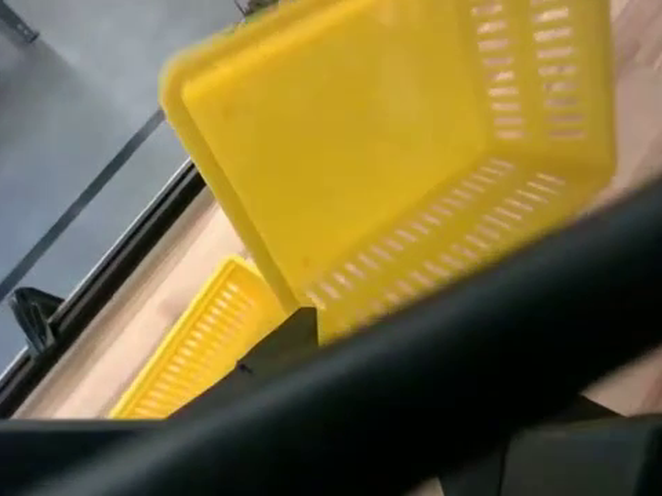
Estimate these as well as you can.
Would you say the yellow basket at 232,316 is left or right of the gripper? Compared with the jaws, the yellow basket at 232,316 is off to the left.
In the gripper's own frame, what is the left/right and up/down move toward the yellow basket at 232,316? The in-plane displacement from the gripper axis to the yellow basket at 232,316 amounts to 8 cm to the left and 11 cm down.
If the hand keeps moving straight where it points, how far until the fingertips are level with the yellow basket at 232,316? The along-axis distance from the fingertips to the yellow basket at 232,316 works out to 21 cm.
